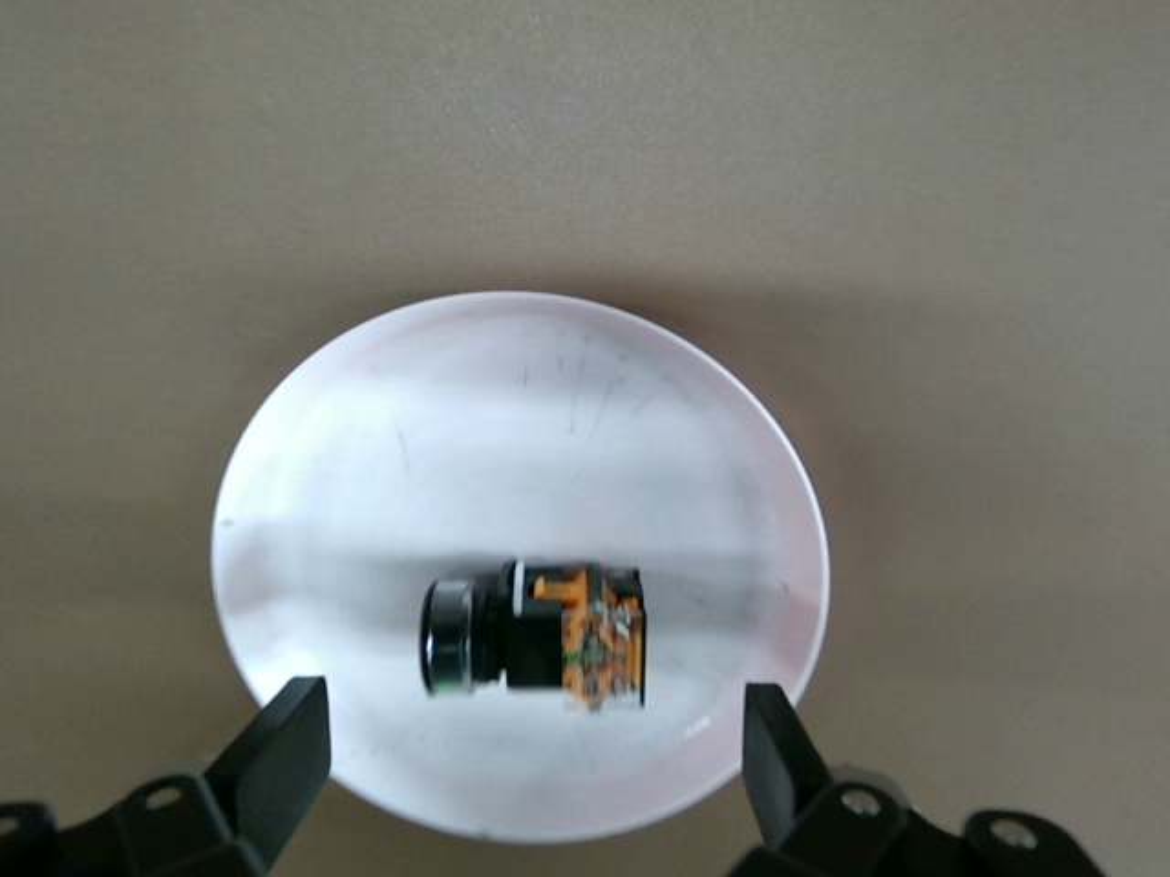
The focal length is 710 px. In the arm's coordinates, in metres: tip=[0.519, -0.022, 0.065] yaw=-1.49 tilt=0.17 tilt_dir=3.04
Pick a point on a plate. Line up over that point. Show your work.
Plate: pixel (364, 459)
Where the gripper would land: (555, 608)
Error right in the image ~ -0.059 m
Error up in the image ~ 0.038 m
Image right, in the arm's axes = (cos(yaw), sin(yaw)) = (cos(-1.49), sin(-1.49)) = (0.081, -0.997)
Image up, in the arm's axes = (-sin(yaw), cos(yaw)) = (0.997, 0.081)
Move = error right * image right + error up * image up = -0.059 * (0.081, -0.997) + 0.038 * (0.997, 0.081) = (0.033, 0.062) m
Goal = tip + move = (0.519, -0.022) + (0.033, 0.062) = (0.552, 0.040) m
Length of the move = sqrt(0.033**2 + 0.062**2) = 0.070 m
Lined up before moving (within 0.02 m)? 0.070 >= 0.02, so no
